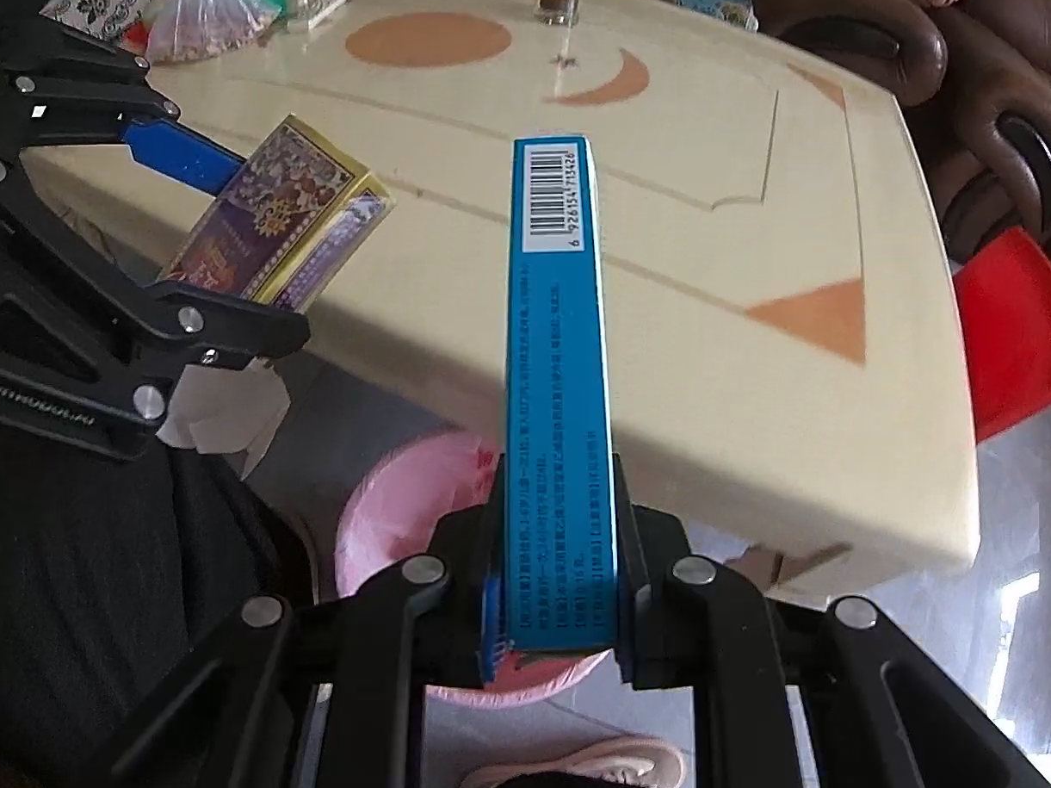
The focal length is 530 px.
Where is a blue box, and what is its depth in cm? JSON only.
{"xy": [557, 516], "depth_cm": 8.6}
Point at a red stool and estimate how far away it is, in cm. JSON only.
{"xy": [1011, 298], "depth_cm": 48.2}
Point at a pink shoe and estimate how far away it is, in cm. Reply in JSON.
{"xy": [639, 760], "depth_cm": 46.3}
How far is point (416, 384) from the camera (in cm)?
33.2
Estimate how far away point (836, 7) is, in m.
0.912
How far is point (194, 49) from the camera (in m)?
0.511
